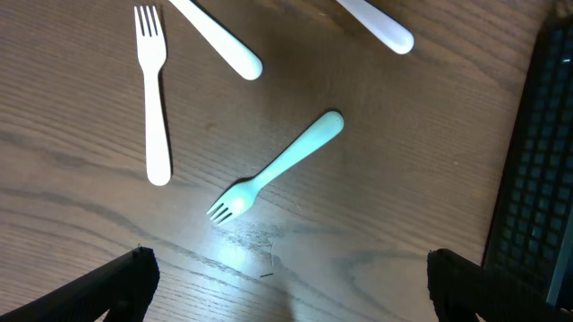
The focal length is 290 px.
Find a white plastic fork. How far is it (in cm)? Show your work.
Position in the image: (235, 201)
Endpoints: (212, 220), (339, 114)
Size in the image = sqrt((339 - 212)**2 + (220 - 114)**2) = 165 px
Actual size ~ 16.0 cm
Distance = focal length * actual size / size in the image = 290 * 16.0 / 165 = 28.1 cm
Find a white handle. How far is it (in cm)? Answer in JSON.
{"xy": [245, 63], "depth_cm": 26.9}
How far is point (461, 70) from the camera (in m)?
0.278
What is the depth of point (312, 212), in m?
0.288
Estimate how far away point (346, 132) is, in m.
0.281
